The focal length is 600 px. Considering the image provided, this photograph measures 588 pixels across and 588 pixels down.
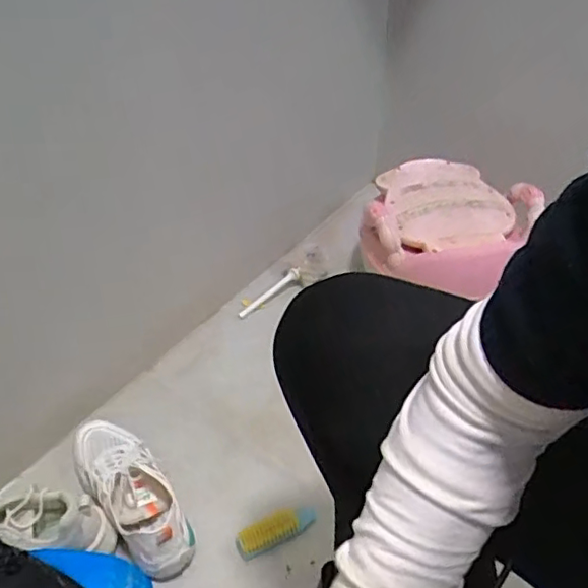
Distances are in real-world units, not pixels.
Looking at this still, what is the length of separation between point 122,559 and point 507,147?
151.0 centimetres

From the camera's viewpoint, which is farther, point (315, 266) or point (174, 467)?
point (315, 266)

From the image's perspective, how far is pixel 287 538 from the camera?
844 mm

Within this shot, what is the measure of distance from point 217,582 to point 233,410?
28.9cm

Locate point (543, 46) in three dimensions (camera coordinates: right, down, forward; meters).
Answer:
(0.675, -0.670, 1.657)

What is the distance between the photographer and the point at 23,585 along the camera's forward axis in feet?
2.20

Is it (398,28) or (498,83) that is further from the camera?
(498,83)

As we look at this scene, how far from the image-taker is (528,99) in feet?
5.65

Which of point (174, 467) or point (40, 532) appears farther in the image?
point (174, 467)

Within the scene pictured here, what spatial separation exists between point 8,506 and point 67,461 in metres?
0.16

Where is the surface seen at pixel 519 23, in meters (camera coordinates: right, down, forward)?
(0.584, -0.701, 1.587)

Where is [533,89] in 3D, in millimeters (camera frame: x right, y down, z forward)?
(668, -570, 1710)

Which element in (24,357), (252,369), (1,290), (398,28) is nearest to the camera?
(1,290)

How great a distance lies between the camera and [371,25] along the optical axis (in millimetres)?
1349

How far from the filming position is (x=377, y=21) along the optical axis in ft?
4.42

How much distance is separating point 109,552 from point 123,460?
0.12 metres

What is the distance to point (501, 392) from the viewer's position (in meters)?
0.36

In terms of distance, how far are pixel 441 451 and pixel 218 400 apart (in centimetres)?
69.8

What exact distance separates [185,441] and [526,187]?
75.2cm

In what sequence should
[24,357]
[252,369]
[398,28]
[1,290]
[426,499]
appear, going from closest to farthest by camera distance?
[426,499]
[1,290]
[24,357]
[252,369]
[398,28]

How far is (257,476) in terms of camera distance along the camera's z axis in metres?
0.94

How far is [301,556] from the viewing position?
2.715ft

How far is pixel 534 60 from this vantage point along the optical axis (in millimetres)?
1672
